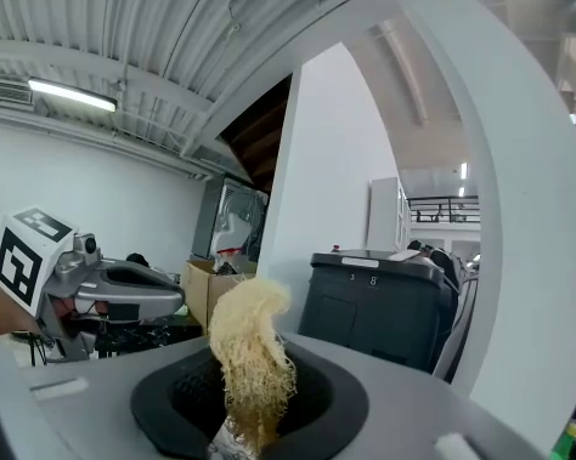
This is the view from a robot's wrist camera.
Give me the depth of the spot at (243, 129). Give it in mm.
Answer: 2006 mm.
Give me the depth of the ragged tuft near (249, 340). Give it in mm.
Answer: 73 mm.
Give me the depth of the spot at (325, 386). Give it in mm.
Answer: 59 mm.
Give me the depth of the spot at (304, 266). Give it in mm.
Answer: 1048 mm.
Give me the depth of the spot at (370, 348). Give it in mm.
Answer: 546 mm.
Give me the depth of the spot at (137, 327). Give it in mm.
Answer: 579 mm.
